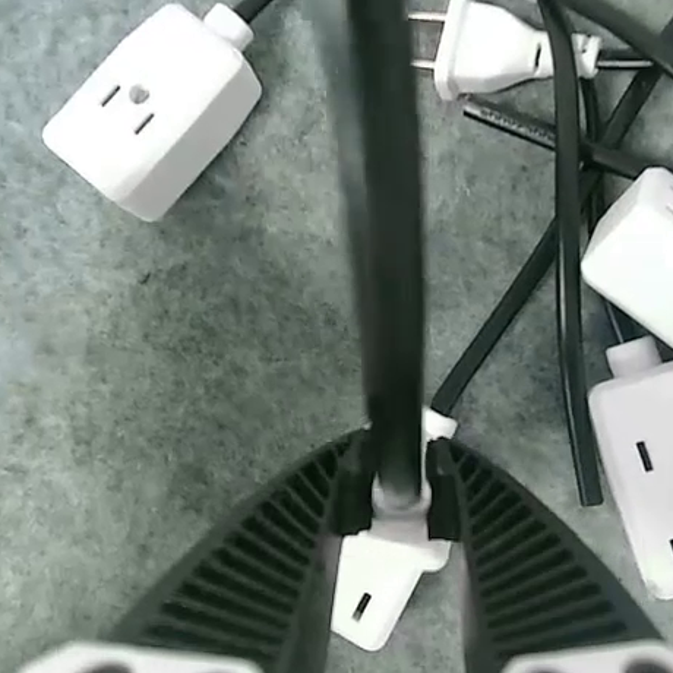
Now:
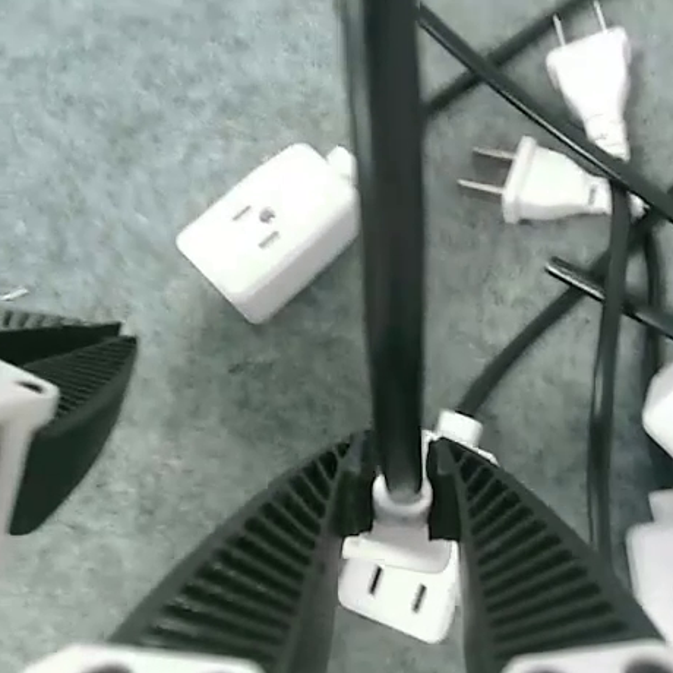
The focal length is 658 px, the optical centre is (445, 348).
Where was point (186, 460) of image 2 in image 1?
[113, 383]
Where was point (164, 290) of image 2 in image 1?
[54, 203]
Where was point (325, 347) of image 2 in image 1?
[241, 241]
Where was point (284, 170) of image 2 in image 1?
[151, 38]
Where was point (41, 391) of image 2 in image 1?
out of view
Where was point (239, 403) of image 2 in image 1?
[158, 315]
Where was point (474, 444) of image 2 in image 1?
hidden
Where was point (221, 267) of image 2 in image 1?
[98, 162]
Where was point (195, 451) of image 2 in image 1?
[121, 373]
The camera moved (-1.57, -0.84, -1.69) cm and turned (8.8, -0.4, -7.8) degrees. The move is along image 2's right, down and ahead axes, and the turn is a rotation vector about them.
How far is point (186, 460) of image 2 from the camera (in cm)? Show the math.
In image 1: (113, 383)
Lens distortion: small
With the camera's turn undone = (113, 383) rotated by (-8.8, 0.4, 7.8) degrees = (105, 439)
Disparity in x = 105 - 186 = -81 px
Pixels from centre = 105 - 445 = -340 px
Depth = (focal length * move right - pixels from centre * move ahead) / disparity = (658 * (-1.57) - (-340) * (-1.69)) / (-81) = (-1033.06 - 574.6) / (-81) = -1607.66 / (-81) = 19.8 cm
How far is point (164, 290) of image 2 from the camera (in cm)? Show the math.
In image 1: (54, 203)
Lens distortion: small
With the camera's turn undone = (54, 203) rotated by (-8.8, 0.4, 7.8) degrees = (86, 257)
Disparity in x = 86 - 164 = -78 px
Pixels from centre = 86 - 445 = -359 px
Depth = (focal length * move right - pixels from centre * move ahead) / disparity = (658 * (-1.57) - (-359) * (-1.69)) / (-78) = (-1033.06 - 606.71) / (-78) = -1639.77 / (-78) = 21.0 cm
